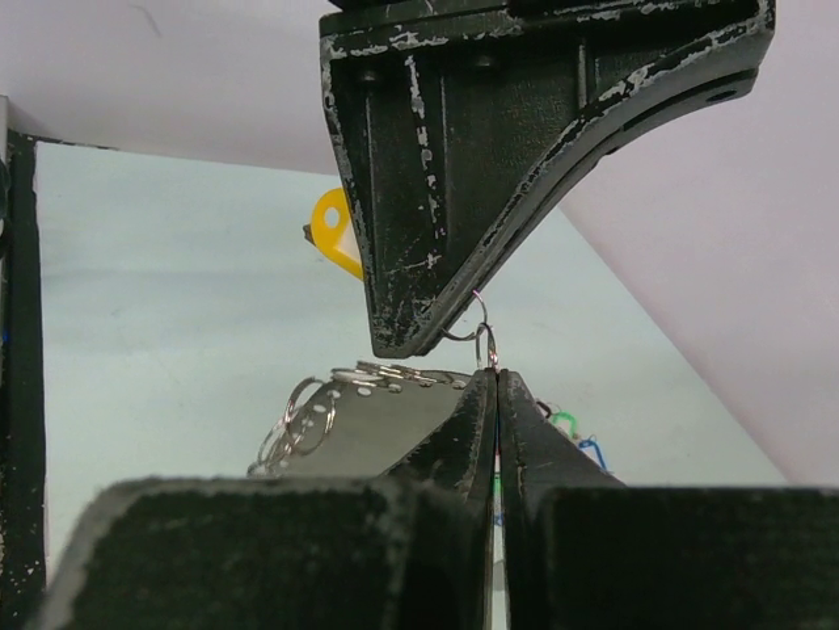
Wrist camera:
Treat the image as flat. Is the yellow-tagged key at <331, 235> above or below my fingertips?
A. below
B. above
B. above

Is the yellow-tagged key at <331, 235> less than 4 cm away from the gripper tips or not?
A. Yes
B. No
B. No

